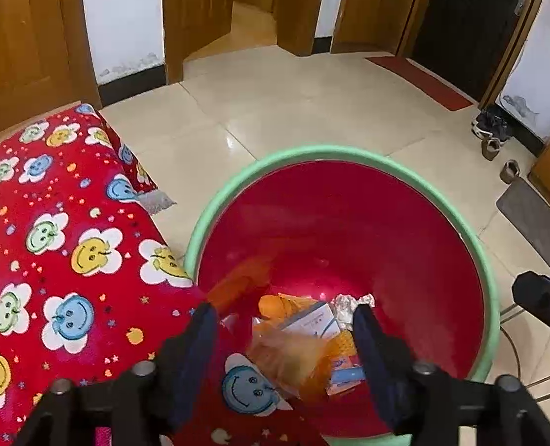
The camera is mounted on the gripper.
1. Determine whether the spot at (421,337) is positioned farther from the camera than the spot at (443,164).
no
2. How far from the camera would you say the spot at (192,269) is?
20.3 centimeters
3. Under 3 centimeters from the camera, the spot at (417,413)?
no
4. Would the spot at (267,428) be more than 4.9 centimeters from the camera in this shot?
yes
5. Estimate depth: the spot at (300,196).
28.5 centimeters
